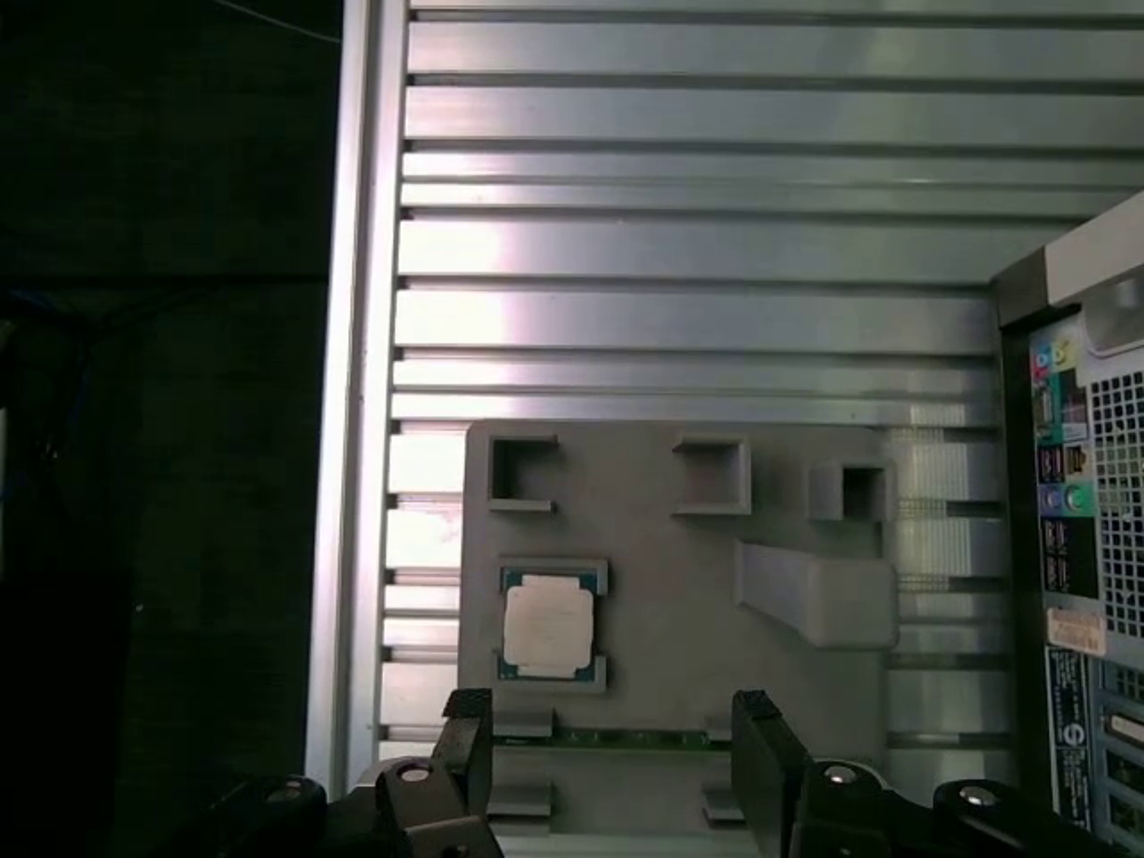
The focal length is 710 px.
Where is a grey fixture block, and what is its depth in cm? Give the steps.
Location: (841, 603)
Endpoints: (810, 643), (821, 558)
Span in the image = √((821 − 810)² + (643 − 558)²) = 86 px
Physical span ≈ 2.8 cm
Distance from the camera = focal length × physical span / span in the image = 710 × 2.8 / 86 = 23.1 cm
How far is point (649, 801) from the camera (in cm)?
35.4
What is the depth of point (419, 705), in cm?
36.7
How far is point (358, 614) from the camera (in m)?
0.372
